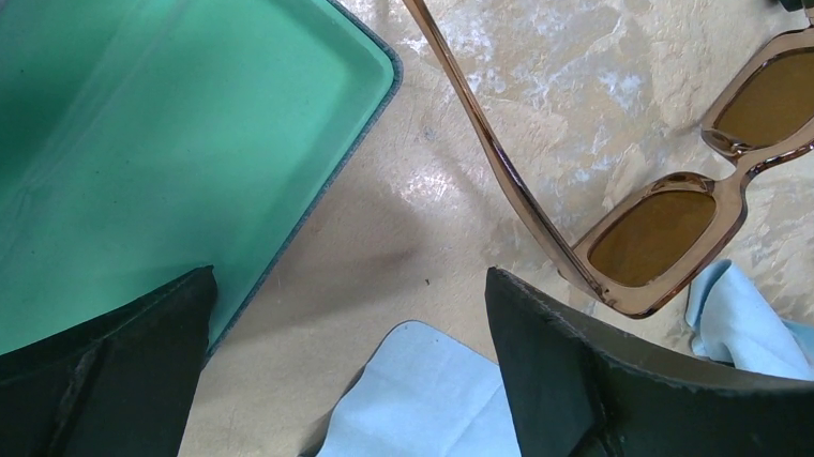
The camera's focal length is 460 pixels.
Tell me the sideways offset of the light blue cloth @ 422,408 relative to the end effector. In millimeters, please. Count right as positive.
+28
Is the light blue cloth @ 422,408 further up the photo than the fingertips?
no
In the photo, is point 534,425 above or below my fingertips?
below
